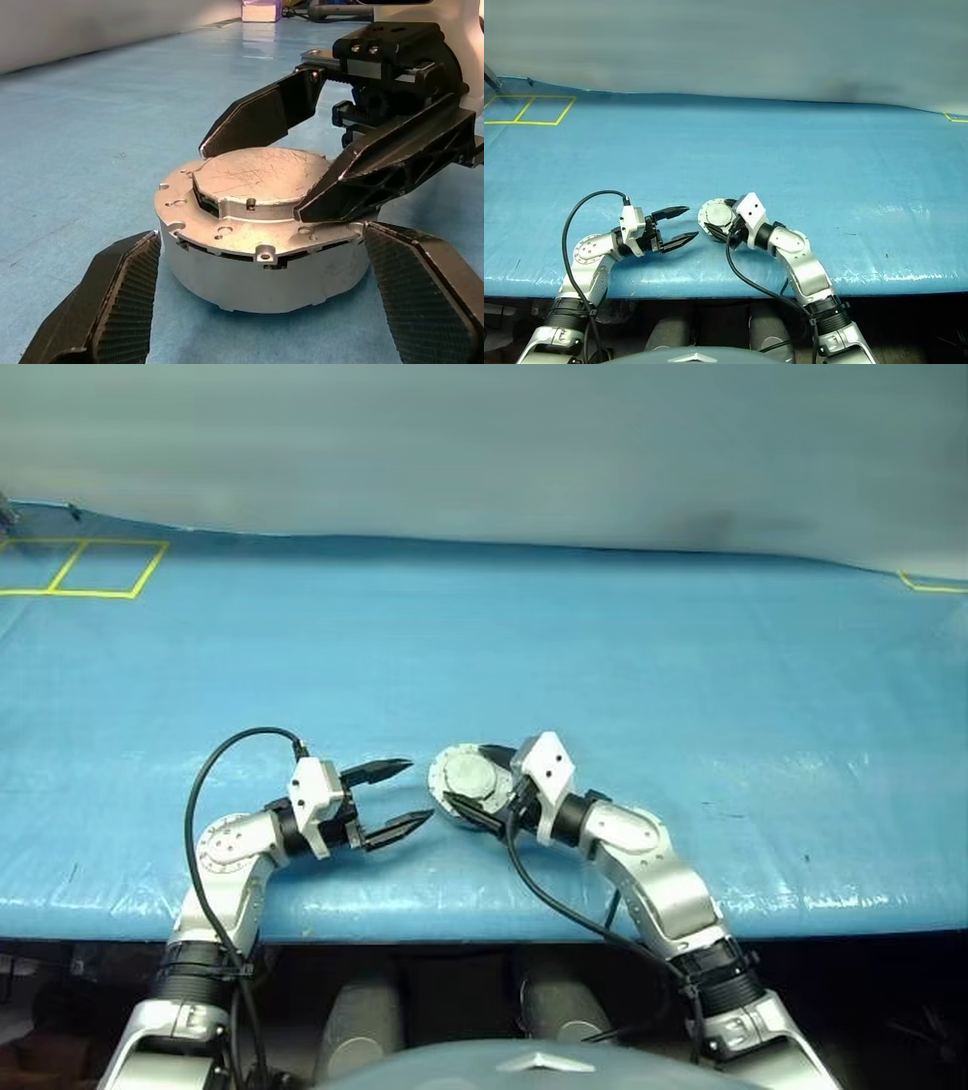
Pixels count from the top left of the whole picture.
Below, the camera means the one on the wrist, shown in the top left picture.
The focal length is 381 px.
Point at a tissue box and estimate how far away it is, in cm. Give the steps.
Position in the image: (262, 7)
Endpoints: (243, 0), (282, 0)
Span in the image = 282 - 243 = 39 px
True span ~ 10.3 cm
Distance from the camera = focal length * true span / span in the image = 381 * 10.3 / 39 = 100.6 cm
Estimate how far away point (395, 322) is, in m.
0.088
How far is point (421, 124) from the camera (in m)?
0.142
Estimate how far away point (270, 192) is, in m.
0.140
